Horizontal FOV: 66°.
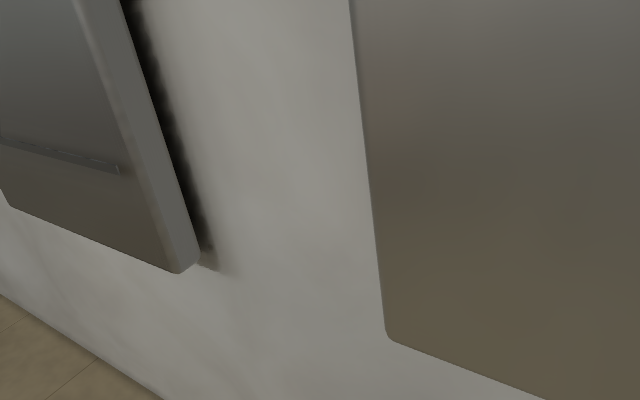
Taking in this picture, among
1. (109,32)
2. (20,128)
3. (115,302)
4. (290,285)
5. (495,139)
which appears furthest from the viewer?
(115,302)

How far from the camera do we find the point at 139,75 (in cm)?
86.6

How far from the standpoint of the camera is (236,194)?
3.116ft

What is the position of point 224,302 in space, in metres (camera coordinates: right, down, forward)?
(-0.229, 0.246, 1.191)

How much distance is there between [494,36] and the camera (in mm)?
427

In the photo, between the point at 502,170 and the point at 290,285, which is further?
the point at 290,285

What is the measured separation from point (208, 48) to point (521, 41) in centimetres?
53.1

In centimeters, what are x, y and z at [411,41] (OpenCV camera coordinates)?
(8.7, -15.1, 47.4)

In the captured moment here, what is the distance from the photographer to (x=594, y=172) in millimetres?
434

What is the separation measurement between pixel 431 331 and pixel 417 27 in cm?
38.8

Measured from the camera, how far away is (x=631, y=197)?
42.6cm

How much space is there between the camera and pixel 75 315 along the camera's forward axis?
1985mm

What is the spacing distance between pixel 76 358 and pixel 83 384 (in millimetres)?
174

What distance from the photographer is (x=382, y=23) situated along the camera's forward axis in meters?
0.48

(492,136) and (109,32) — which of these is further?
(109,32)

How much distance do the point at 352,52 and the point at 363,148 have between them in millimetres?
137

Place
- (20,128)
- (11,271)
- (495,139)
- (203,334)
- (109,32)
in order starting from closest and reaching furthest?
(495,139) < (109,32) < (20,128) < (203,334) < (11,271)

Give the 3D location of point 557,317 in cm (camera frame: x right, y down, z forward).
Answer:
(25.3, 12.5, 52.8)

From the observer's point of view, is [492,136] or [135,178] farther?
[135,178]

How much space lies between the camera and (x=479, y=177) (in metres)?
0.50

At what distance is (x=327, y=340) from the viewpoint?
101.1 cm

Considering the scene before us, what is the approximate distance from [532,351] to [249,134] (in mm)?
537

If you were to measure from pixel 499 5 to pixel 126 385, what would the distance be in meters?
1.97
